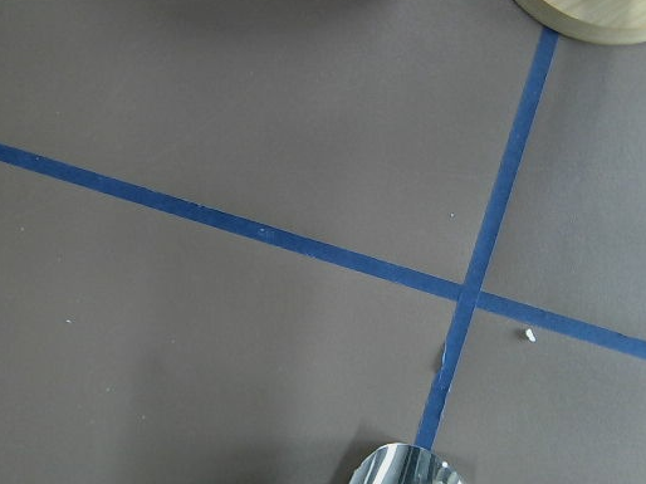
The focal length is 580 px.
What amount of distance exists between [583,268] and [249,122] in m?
0.209

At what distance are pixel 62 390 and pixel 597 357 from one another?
0.307 meters

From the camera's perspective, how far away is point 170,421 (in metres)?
0.335

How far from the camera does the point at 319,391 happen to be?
1.096 feet

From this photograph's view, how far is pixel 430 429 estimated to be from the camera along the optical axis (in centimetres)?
33.2

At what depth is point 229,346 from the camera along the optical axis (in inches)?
13.19

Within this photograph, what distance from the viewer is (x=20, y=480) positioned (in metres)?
0.336

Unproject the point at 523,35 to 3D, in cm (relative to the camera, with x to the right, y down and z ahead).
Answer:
(11.5, -11.9, 33.3)

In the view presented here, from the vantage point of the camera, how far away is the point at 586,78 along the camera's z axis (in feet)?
1.091

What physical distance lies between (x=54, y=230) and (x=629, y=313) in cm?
33.3

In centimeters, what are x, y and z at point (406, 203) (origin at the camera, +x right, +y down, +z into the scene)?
(4.8, -2.2, 33.4)

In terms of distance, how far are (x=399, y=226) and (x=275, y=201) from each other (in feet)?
0.237

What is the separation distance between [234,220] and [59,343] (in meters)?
0.124

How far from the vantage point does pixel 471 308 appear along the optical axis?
332 millimetres

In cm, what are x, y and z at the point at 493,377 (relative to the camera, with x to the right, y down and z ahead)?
(9.7, 7.7, 33.2)

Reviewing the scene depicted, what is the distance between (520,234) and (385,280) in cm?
8.2

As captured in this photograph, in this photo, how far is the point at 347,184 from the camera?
33.4cm

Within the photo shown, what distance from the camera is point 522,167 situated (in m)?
0.333
